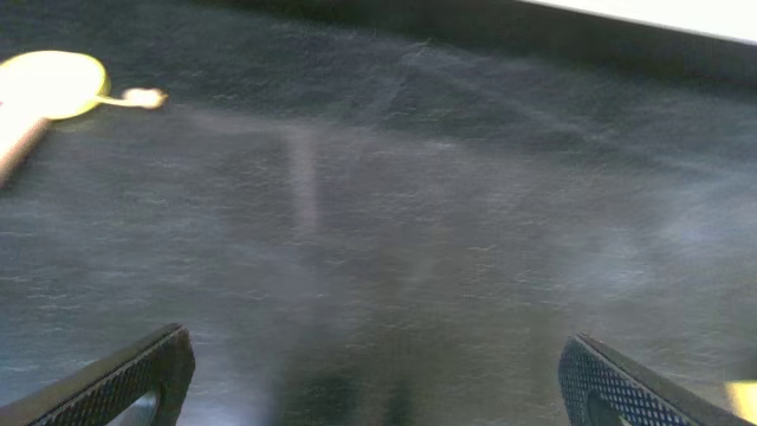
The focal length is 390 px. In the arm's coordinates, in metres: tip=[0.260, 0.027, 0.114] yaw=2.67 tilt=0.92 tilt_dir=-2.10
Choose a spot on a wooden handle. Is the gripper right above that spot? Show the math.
Wooden handle: at (21, 124)
Going straight down, the gripper lands at: (360, 361)
Gap right in the picture ≈ -0.206 m
Gap up in the picture ≈ 0.124 m
Picture right, in the arm's axes = (cos(yaw), sin(yaw)) = (cos(2.67), sin(2.67)) = (-0.891, 0.454)
Picture up, in the arm's axes = (-sin(yaw), cos(yaw)) = (-0.454, -0.891)
Move = gap right * picture right + gap up * picture up = -0.206 * (-0.891, 0.454) + 0.124 * (-0.454, -0.891) = (0.127, -0.204) m
Goal = tip + move = (0.260, 0.027) + (0.127, -0.204) = (0.387, -0.177) m
Length of the move = sqrt(0.127^2 + (-0.204)^2) = 0.240 m
Lined up (within 0.02 m)? 0.240 >= 0.02, so no
